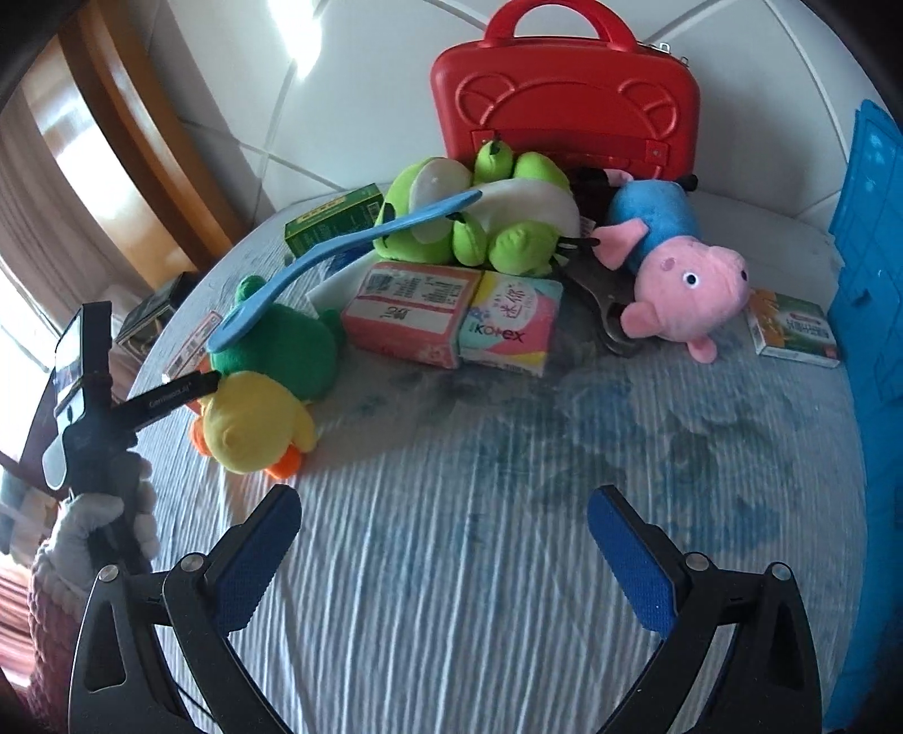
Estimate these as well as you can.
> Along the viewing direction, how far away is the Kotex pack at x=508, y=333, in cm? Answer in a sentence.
The depth of the Kotex pack at x=508, y=333 is 25.9 centimetres.
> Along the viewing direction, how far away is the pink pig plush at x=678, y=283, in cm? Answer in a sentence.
The depth of the pink pig plush at x=678, y=283 is 21.8 centimetres.
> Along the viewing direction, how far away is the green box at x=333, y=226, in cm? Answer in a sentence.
The depth of the green box at x=333, y=226 is 42.2 centimetres.
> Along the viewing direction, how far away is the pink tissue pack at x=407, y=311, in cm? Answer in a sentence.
The depth of the pink tissue pack at x=407, y=311 is 28.4 centimetres.
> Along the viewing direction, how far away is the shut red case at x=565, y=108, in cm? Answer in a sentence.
The depth of the shut red case at x=565, y=108 is 23.4 centimetres.
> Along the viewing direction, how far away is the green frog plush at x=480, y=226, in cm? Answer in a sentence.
The depth of the green frog plush at x=480, y=226 is 25.7 centimetres.
